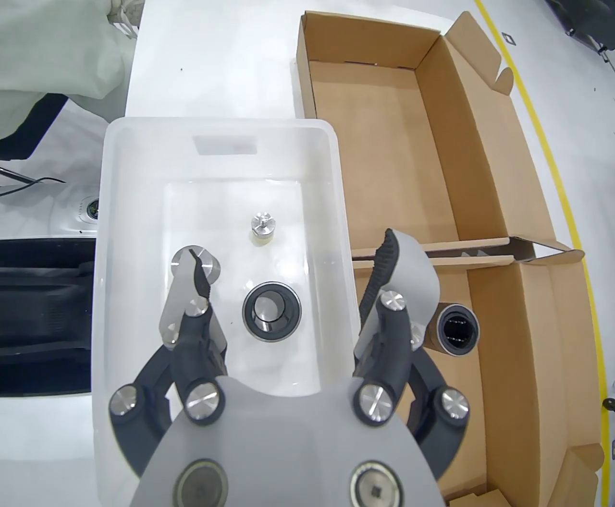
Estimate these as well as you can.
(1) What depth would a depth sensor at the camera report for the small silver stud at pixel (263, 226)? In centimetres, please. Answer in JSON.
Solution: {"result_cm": 23.7}
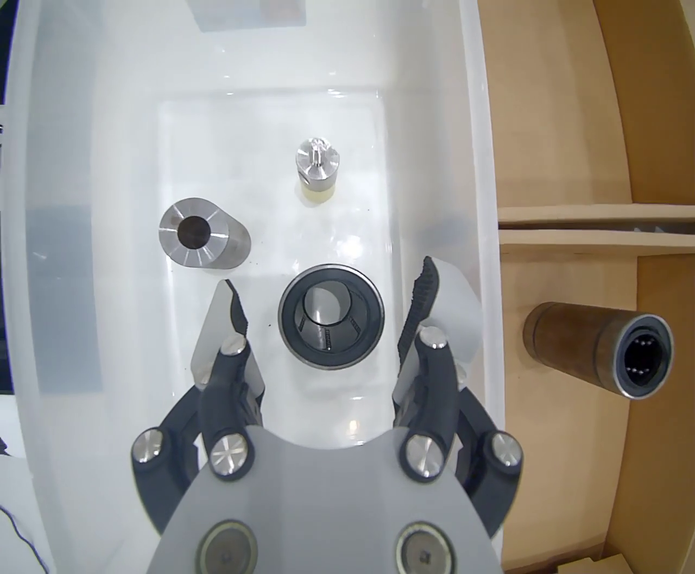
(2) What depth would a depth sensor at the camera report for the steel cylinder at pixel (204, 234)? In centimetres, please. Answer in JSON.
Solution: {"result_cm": 14.7}
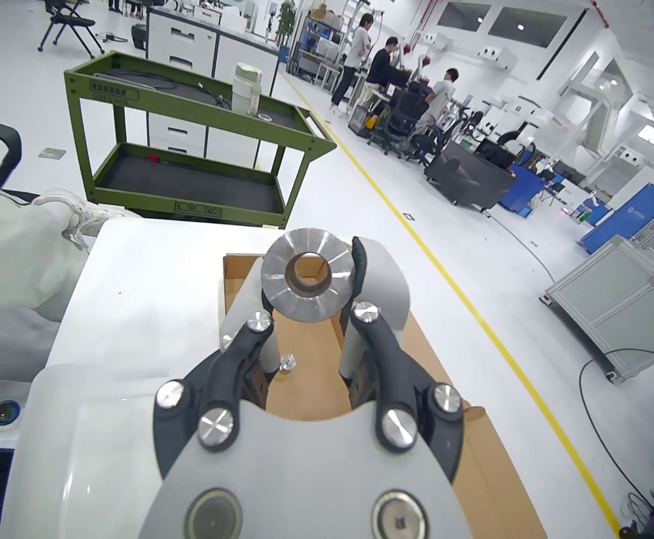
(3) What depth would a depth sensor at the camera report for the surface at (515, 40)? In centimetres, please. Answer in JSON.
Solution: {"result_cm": 576.2}
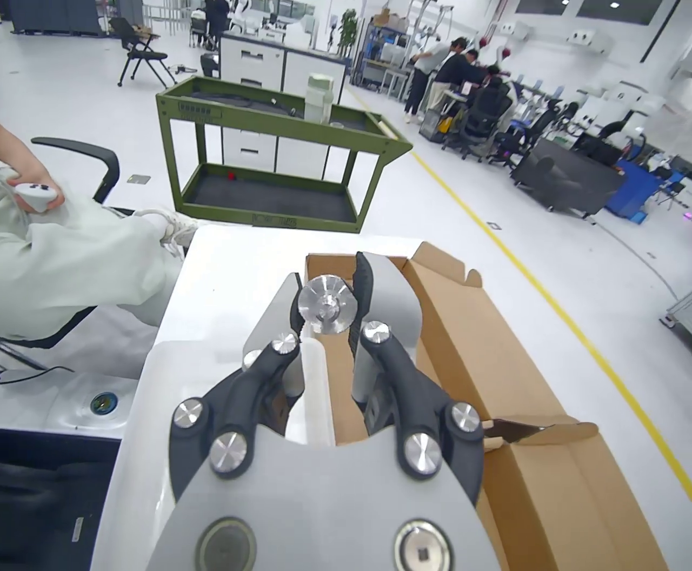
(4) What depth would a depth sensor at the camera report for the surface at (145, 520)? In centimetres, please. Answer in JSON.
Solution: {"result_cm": 24.7}
